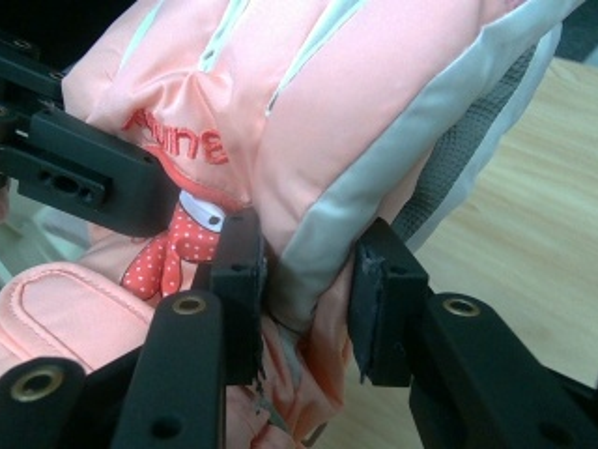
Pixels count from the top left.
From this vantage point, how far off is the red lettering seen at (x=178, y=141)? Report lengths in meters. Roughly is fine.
Around 0.09 meters.
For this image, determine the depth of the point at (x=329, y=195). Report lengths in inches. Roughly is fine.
Around 3 inches.
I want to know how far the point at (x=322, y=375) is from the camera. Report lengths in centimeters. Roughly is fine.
Around 10 centimeters.
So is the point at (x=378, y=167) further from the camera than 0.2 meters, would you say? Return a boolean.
False
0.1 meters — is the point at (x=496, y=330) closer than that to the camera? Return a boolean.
True
